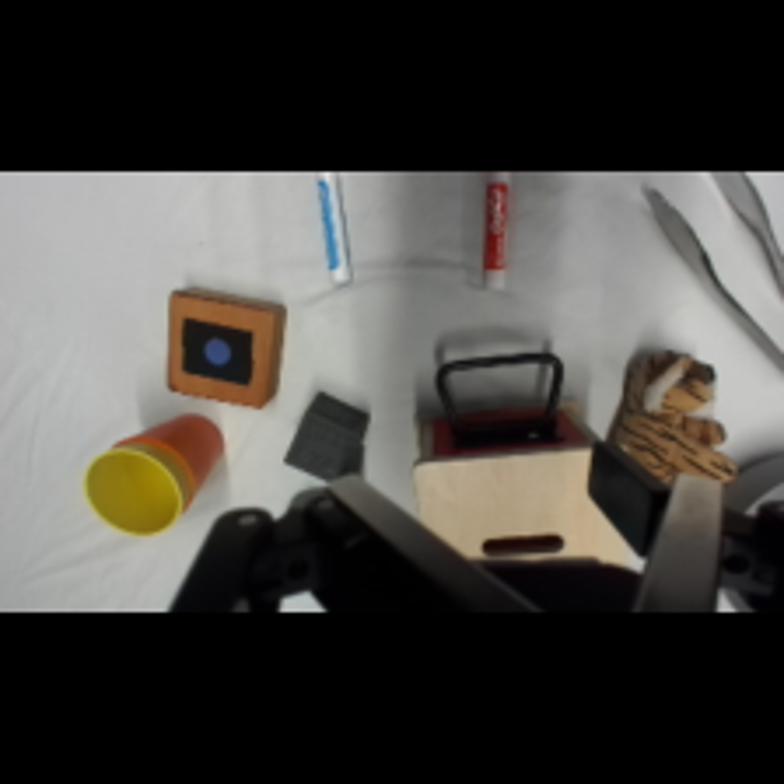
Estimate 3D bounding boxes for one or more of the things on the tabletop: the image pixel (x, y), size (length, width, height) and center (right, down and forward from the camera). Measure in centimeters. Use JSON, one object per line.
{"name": "yellow cup", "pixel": [134, 488], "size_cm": [9.1, 7.9, 10.2], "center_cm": [-20.6, 7.1, 39.2]}

